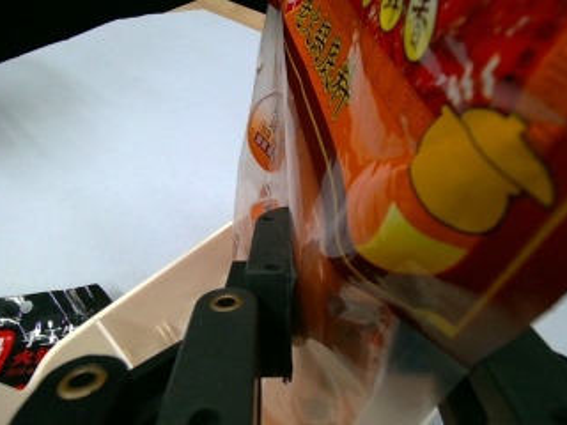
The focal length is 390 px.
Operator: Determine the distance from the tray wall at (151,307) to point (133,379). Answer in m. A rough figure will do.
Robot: roughly 0.16 m
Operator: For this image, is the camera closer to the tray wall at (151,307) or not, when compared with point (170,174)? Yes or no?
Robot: yes
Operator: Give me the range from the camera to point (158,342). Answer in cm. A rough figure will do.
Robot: Maybe 23 cm.
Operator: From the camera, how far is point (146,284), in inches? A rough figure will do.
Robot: Maybe 8 in.
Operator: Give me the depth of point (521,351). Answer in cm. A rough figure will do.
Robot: About 6 cm.
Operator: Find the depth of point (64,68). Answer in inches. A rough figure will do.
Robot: Looks like 19 in.
